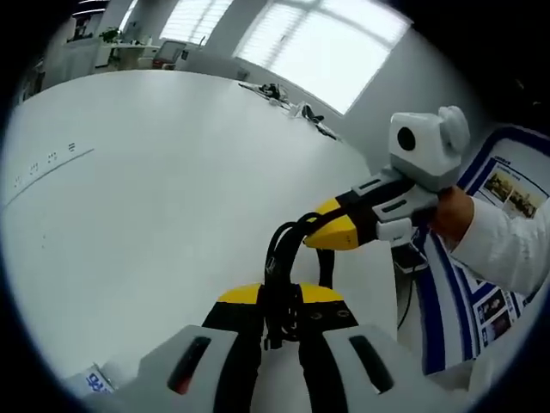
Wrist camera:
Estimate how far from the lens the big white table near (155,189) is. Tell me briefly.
About 18.0 cm from the camera.

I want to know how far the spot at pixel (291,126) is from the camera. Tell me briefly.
Roughly 73.1 cm.

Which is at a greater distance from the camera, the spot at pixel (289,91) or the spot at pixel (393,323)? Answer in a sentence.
The spot at pixel (289,91) is deeper.

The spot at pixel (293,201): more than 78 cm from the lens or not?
No.

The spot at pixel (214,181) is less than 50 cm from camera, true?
Yes.

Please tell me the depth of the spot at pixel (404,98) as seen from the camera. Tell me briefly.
139.8 cm or so.

